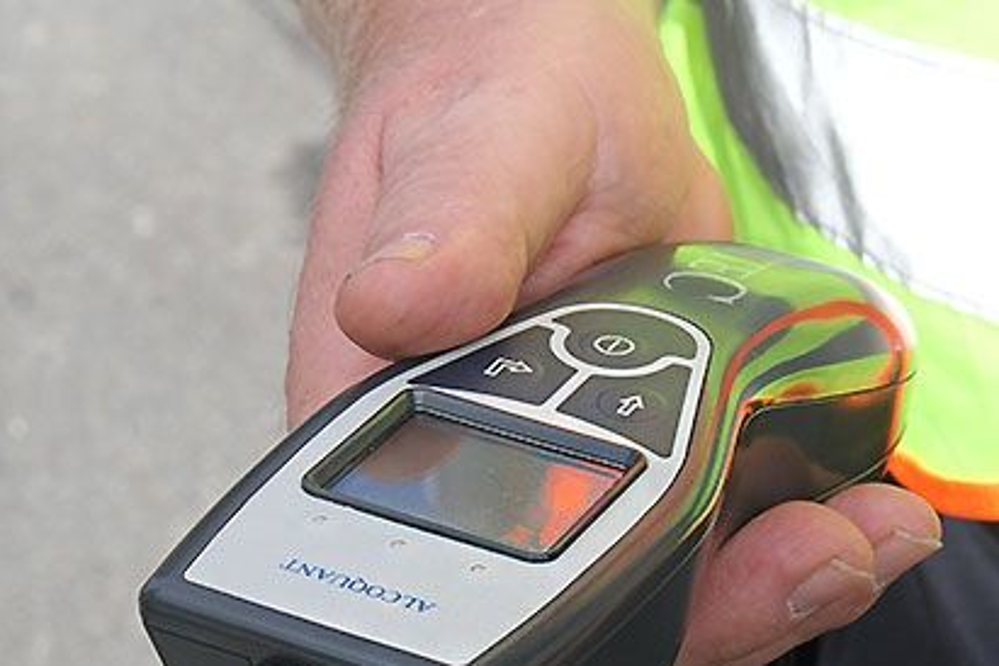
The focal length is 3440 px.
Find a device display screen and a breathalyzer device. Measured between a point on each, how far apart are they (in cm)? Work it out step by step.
Device display screen: at (477, 484), depth ≈ 57.3 cm
Breathalyzer device: at (480, 572), depth ≈ 54.9 cm
Gap across the image ≈ 1.5 cm
Depth gap = 57.3 − 54.9 = 2.4 cm
Straight-line distance = √(gap across the image² + depth gap²) = √(1.5² + 2.4²) = 2.8 cm
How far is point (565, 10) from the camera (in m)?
0.660
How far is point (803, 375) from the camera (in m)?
0.626
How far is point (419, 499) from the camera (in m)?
0.564
